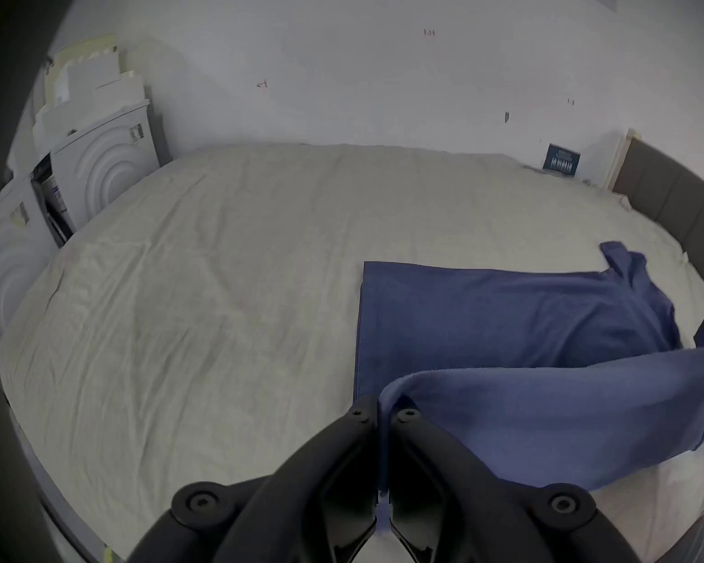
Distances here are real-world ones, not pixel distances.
The distance from the spot at pixel <253, 270> to the spot at pixel <408, 250> is 0.230 meters.
The spot at pixel <345, 165> lies at a distance from the spot at pixel <294, 417> of about 0.637 meters.
A string stretched from the spot at pixel <206, 97> to the spot at pixel <456, 323> would measure 1.328 meters.
The spot at pixel <435, 229> is at a depth of 0.418 meters.
In camera coordinates, the spot at pixel <456, 323> has a depth of 0.280 meters.
